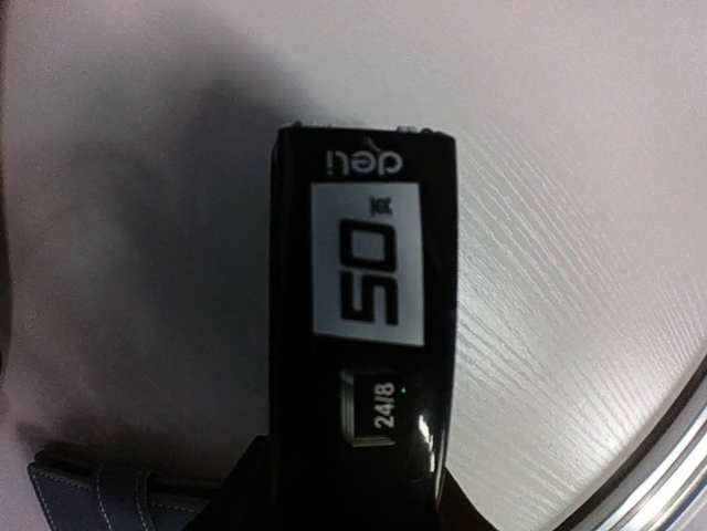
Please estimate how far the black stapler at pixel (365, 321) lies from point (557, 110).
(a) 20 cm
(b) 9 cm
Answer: b
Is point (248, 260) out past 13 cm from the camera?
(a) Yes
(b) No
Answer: b
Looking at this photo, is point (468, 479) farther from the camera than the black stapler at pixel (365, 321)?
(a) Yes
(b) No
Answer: a
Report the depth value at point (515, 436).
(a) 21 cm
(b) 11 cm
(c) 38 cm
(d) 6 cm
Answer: b
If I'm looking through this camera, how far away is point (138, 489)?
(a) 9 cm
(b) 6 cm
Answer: a
